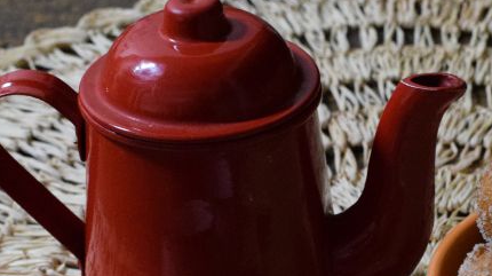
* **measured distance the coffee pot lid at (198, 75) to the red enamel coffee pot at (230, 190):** 39 mm
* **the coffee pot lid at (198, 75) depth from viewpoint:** 620 mm
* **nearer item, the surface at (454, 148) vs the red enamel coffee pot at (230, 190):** the red enamel coffee pot at (230, 190)
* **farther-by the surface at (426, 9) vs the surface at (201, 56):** 242 mm
